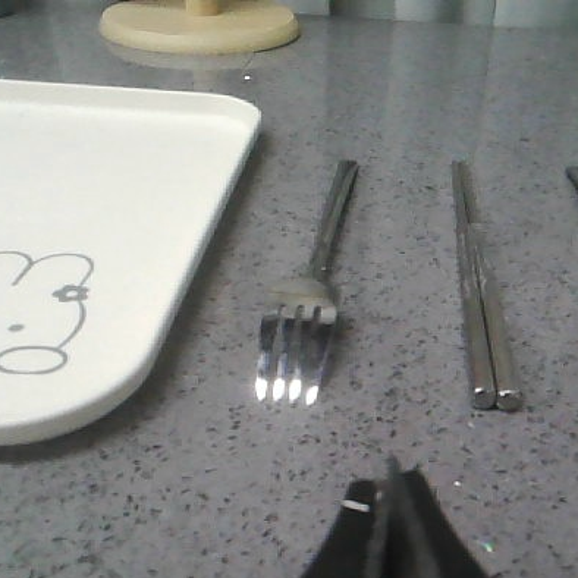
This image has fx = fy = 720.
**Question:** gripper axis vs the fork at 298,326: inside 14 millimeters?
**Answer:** no

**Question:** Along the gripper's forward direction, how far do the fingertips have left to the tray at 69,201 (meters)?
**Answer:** 0.210 meters

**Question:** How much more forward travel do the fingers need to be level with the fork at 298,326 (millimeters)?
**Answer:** 117 millimeters

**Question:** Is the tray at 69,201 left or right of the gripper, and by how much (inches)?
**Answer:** left 5.3 inches

